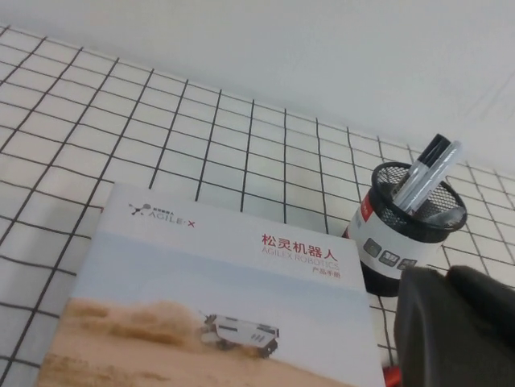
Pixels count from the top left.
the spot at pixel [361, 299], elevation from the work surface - 6 cm
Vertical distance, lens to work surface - 33 cm
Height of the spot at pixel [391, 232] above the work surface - 7 cm
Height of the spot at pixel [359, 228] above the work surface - 5 cm
